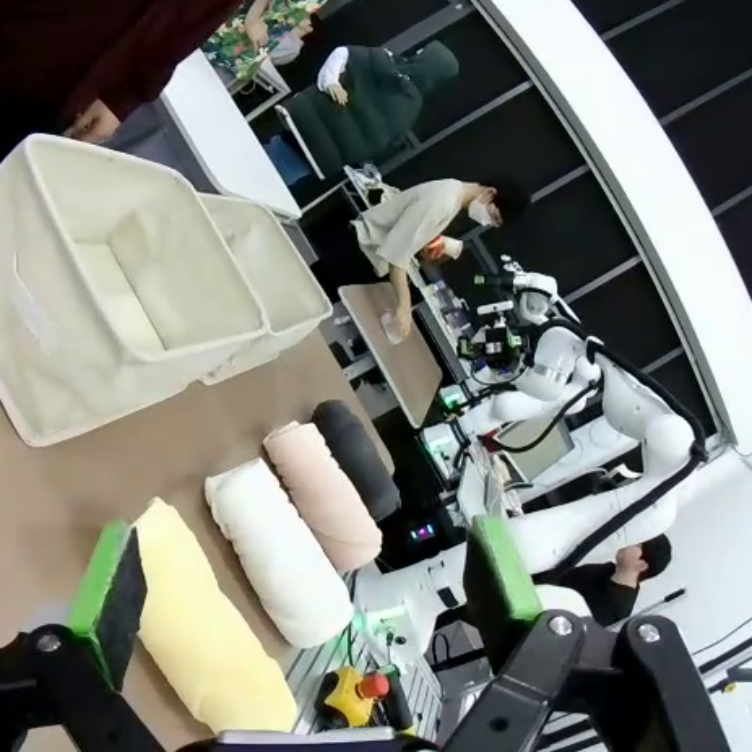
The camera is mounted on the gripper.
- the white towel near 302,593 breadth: 8 centimeters
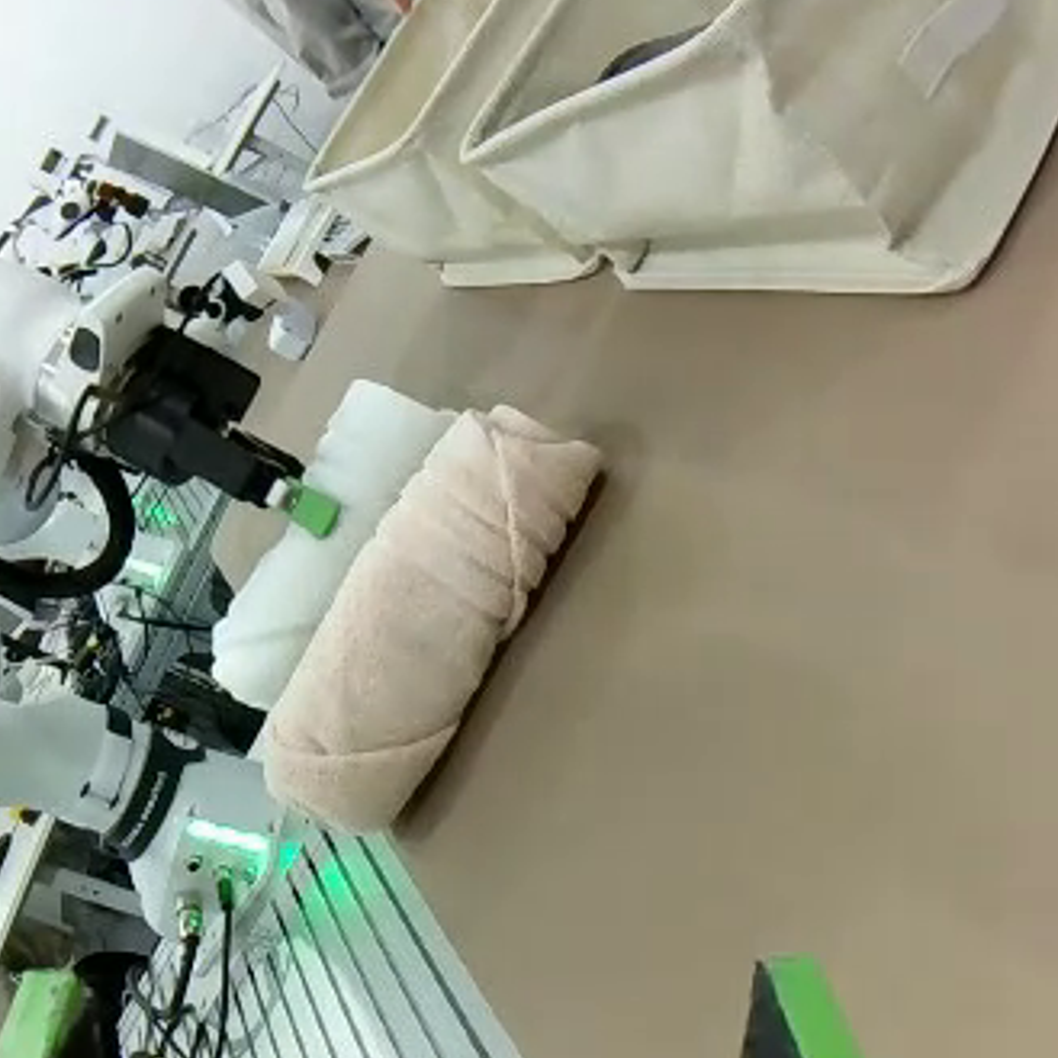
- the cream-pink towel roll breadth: 8 centimeters
